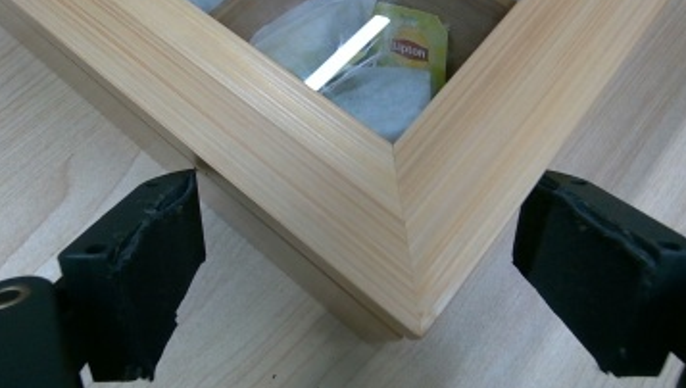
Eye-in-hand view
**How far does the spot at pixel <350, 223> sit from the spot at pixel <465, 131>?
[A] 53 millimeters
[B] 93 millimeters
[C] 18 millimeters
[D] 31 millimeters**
[D] 31 millimeters

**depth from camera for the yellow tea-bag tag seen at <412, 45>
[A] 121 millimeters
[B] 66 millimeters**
[A] 121 millimeters

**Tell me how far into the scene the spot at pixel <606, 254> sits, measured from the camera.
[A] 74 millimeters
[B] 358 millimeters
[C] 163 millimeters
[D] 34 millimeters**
[A] 74 millimeters

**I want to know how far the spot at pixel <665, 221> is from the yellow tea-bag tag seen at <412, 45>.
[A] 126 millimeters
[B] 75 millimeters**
[A] 126 millimeters

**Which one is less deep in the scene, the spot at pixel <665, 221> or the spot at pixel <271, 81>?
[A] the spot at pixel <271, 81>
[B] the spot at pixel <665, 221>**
[A] the spot at pixel <271, 81>

